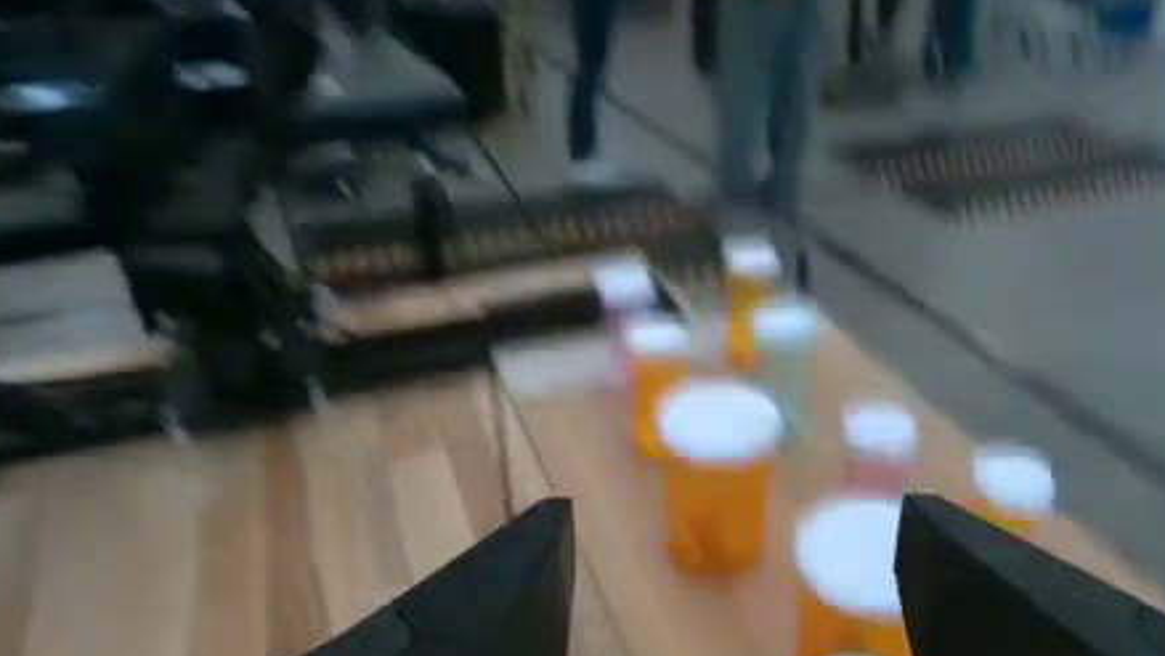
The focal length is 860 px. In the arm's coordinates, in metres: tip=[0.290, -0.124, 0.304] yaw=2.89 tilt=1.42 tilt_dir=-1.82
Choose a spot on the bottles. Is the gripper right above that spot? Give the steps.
Bottles: at (723, 471)
Spot straight below the gripper: below the image
Error right in the image ≈ 0.011 m
Error up in the image ≈ 0.167 m
Image right, in the arm's axes = (cos(yaw), sin(yaw)) = (cos(2.89), sin(2.89)) = (-0.969, 0.249)
Image up, in the arm's axes = (-sin(yaw), cos(yaw)) = (-0.249, -0.969)
Move = error right × image right + error up × image up = 0.011 × (-0.969, 0.249) + 0.167 × (-0.249, -0.969) = (-0.052, -0.159) m
New position = tip + move = (0.290, -0.124) + (-0.052, -0.159) = (0.238, -0.283) m
Distance to move = √((-0.052)² + (-0.159)²) = 0.167 m
Lined up (within 0.02 m)? 0.167 ≥ 0.02, so no
